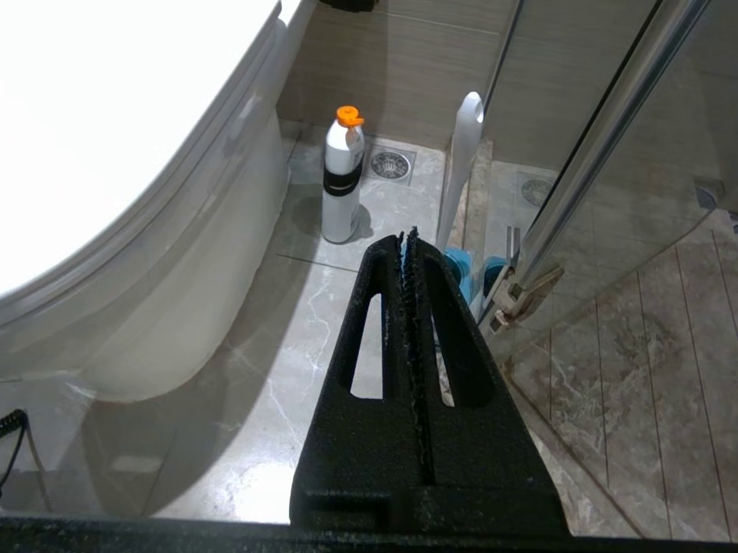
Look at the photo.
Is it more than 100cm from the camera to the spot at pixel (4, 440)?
No

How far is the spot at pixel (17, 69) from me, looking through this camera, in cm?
41.9

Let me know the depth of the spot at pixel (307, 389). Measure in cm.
65.4

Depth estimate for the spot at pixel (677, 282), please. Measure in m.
0.805

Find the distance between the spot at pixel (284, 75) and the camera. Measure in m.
0.518

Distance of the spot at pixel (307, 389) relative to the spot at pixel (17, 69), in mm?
467

